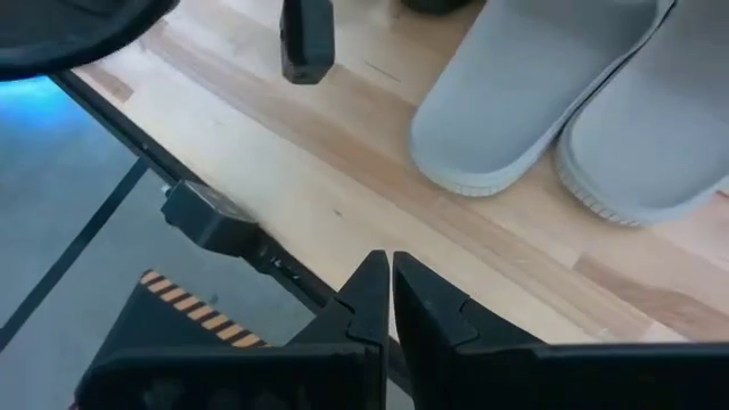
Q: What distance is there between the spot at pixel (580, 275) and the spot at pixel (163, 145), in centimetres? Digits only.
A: 33.1
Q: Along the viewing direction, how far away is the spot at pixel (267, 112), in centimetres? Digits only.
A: 30.3
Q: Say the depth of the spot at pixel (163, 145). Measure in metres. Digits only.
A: 0.320
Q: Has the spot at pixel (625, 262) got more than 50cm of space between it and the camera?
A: Nope.
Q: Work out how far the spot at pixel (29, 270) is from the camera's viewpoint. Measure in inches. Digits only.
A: 54.7
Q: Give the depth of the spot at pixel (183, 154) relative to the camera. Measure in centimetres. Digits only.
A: 31.2
